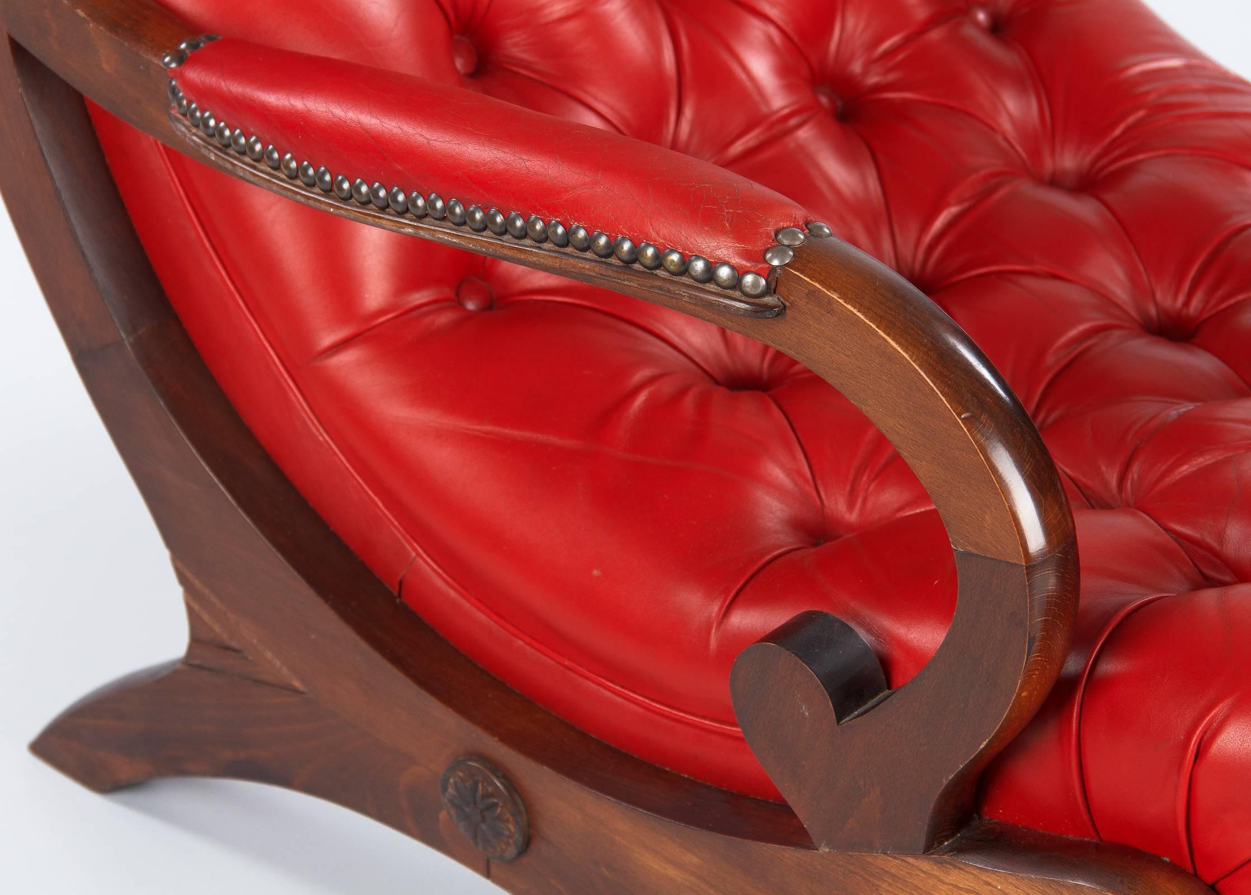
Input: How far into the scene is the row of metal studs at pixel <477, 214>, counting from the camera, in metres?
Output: 0.833 m
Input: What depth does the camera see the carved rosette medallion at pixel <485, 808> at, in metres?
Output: 1.014 m
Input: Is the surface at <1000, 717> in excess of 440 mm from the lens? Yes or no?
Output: Yes
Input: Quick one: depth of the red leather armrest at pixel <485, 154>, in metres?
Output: 0.830 m
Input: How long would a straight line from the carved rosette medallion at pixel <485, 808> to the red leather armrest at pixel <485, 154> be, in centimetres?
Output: 34.5 cm
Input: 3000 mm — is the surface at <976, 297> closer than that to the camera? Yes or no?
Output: Yes
